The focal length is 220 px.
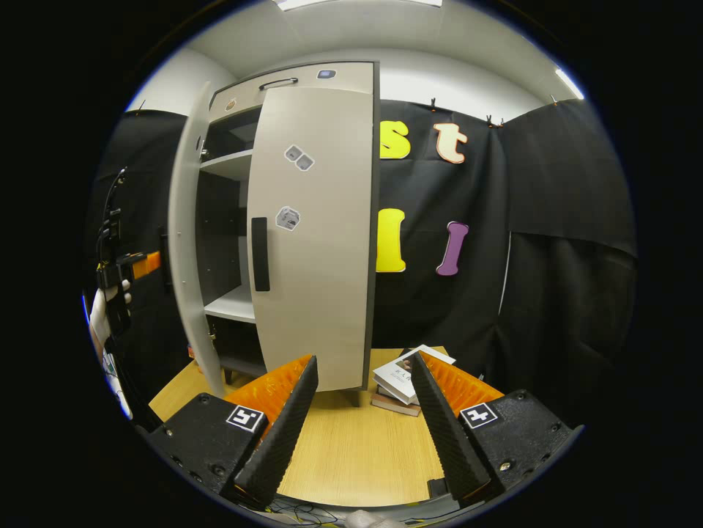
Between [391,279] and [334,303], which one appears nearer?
[334,303]

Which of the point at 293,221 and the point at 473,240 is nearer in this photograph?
the point at 293,221

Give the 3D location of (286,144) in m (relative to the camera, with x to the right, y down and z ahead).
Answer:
(-0.142, -0.298, 0.396)

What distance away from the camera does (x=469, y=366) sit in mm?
1062

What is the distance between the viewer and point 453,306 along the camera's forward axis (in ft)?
3.395

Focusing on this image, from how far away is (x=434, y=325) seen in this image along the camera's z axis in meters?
1.064

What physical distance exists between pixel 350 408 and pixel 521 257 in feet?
3.388

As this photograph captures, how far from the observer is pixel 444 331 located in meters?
1.062

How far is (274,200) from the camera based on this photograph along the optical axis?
16.69 inches

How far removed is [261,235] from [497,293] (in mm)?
1128

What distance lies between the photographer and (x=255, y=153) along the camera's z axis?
1.302 ft

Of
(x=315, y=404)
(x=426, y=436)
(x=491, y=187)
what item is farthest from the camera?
(x=491, y=187)

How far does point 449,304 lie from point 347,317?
759mm

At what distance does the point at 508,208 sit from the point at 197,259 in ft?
4.421

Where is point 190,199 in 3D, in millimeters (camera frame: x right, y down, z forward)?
(-461, -223, 471)

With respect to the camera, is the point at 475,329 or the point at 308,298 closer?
the point at 308,298

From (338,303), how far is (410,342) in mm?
794

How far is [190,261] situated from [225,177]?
0.357 meters

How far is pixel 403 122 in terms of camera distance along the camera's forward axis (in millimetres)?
863

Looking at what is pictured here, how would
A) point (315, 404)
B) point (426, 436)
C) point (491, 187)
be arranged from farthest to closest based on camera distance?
point (491, 187) → point (315, 404) → point (426, 436)

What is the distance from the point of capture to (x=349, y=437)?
1.335ft

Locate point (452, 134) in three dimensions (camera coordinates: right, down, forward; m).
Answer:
(0.517, -0.792, 0.854)

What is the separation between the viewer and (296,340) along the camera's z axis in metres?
0.493
